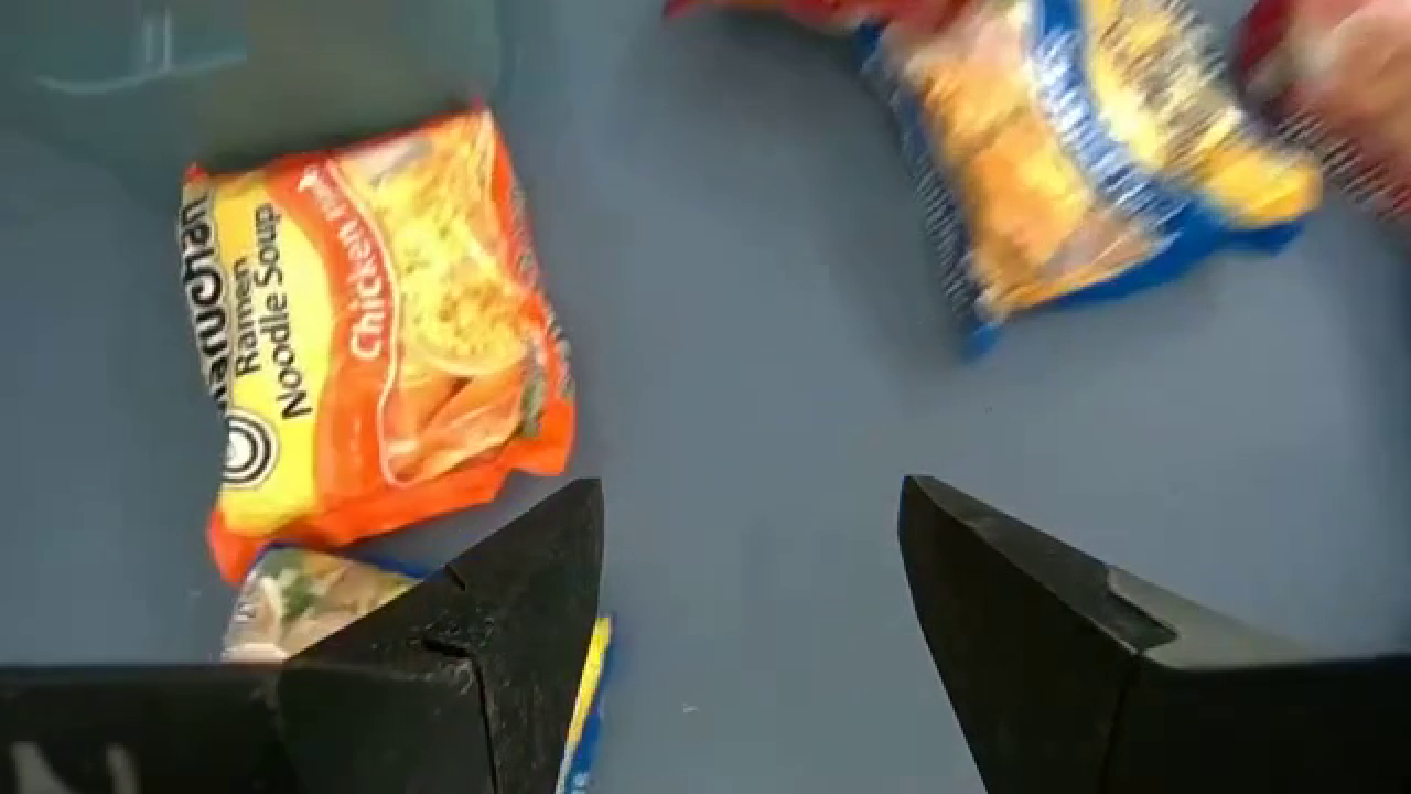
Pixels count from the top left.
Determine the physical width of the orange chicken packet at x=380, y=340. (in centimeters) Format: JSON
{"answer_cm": 10.4}
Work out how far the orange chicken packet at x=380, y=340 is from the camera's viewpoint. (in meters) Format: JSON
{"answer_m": 0.216}
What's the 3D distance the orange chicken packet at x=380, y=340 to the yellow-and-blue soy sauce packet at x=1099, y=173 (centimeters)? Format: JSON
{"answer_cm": 22.3}
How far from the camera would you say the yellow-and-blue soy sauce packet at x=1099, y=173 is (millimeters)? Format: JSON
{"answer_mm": 215}
